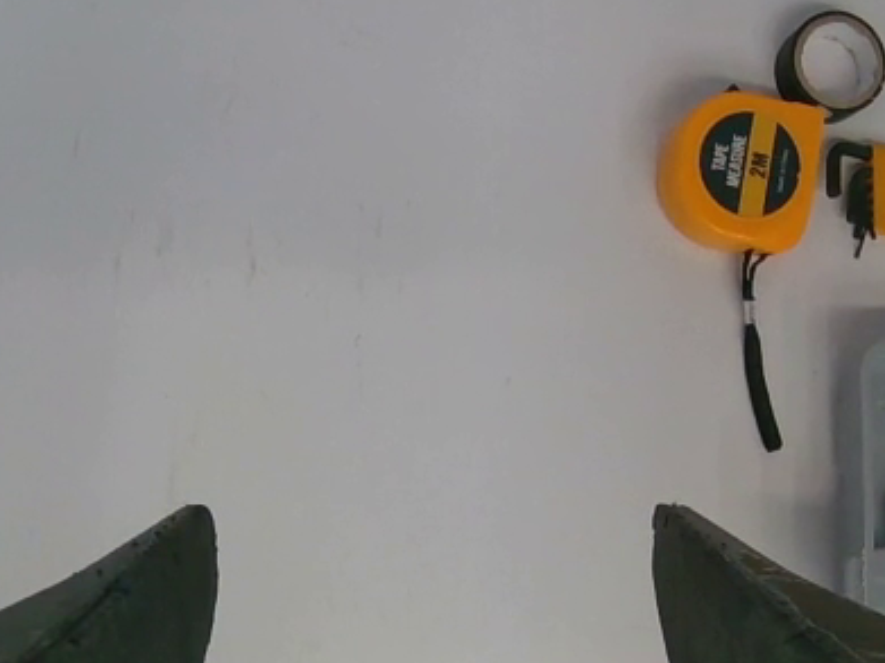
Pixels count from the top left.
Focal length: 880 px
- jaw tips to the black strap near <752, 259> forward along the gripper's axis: 19.1 centimetres
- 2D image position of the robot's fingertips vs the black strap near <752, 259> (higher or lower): lower
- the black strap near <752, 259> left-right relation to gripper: right
